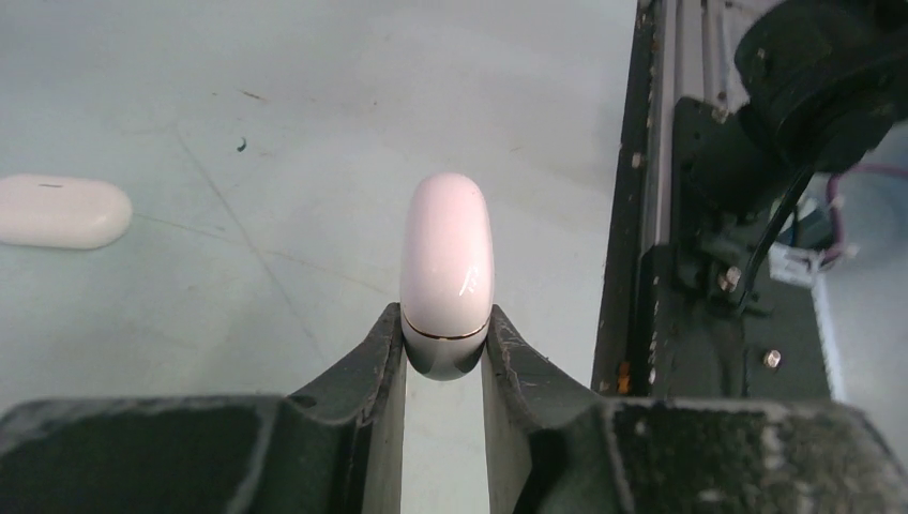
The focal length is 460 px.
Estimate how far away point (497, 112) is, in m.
0.359
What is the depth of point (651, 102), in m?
0.412
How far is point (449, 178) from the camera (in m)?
0.124
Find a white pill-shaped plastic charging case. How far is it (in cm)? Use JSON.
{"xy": [449, 262], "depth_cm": 10.8}
